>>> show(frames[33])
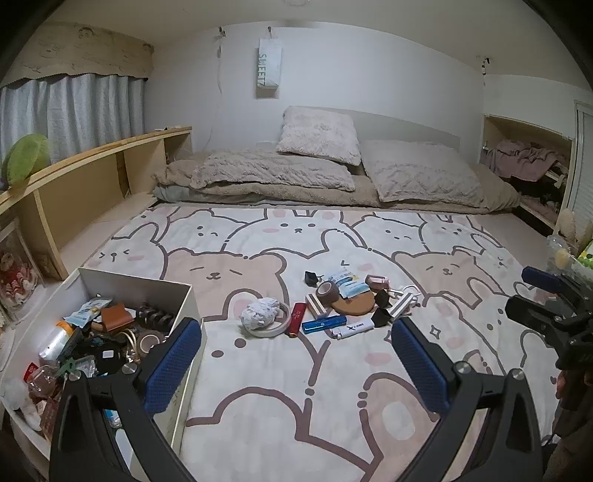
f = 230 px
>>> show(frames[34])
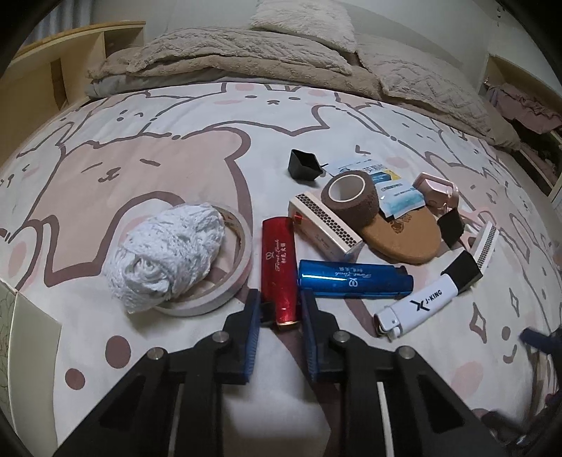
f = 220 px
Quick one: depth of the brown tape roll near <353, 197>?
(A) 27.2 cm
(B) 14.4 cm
(B)
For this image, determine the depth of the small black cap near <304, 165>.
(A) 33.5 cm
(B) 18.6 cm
(B)
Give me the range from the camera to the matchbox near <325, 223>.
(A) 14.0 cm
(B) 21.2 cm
(A)
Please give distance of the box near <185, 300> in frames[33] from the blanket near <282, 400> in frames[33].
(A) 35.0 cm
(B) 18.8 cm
(B)
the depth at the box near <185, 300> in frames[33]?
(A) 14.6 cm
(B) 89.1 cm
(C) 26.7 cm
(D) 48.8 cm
(C)
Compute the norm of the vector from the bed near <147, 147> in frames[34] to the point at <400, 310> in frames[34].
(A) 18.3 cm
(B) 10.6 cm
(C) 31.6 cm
(C)
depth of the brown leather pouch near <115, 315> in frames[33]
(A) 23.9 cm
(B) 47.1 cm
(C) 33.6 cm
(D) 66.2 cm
(A)
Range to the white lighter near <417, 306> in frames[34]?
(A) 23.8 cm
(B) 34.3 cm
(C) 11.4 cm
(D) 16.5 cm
(C)
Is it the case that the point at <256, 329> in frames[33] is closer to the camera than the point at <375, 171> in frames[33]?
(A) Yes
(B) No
(A)
